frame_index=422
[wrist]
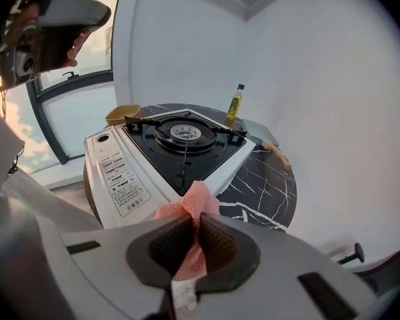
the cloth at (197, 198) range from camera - 108 millimetres
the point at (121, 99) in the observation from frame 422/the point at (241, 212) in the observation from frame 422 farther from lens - the point at (121, 99) in the observation from frame 422
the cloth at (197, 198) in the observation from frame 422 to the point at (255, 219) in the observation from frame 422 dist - 175 millimetres
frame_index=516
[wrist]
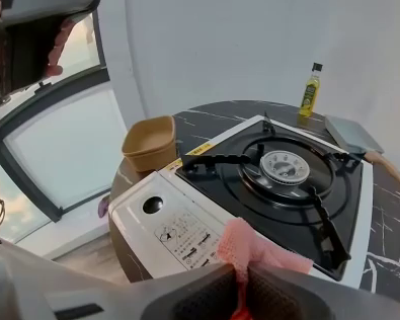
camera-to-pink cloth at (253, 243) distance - 98 millimetres
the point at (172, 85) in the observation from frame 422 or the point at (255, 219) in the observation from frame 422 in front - the point at (255, 219) in the observation from frame 422
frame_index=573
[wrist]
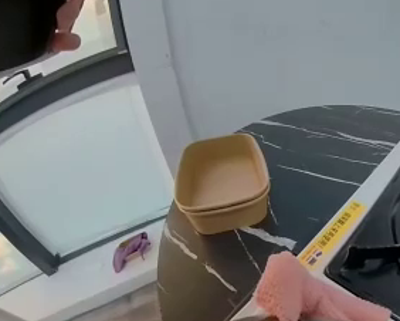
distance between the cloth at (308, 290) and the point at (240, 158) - 296 millimetres
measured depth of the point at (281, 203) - 279 millimetres
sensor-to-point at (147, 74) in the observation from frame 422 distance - 618 millimetres
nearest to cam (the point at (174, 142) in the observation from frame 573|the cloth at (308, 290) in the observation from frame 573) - the cloth at (308, 290) in the observation from frame 573
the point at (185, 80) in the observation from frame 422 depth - 777 millimetres
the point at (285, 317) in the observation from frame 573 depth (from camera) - 77 millimetres
